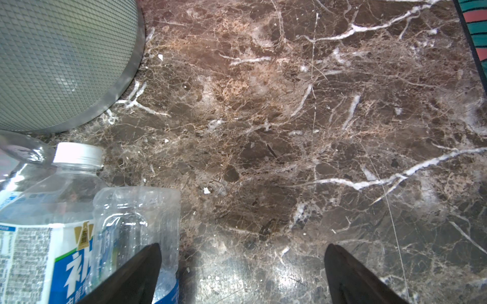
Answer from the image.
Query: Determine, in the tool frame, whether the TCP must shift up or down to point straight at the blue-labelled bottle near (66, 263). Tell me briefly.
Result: Shift down.
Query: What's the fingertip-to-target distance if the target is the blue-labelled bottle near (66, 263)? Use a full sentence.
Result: Measured from the fingertips, the blue-labelled bottle near (66, 263) is 12.4 centimetres away.
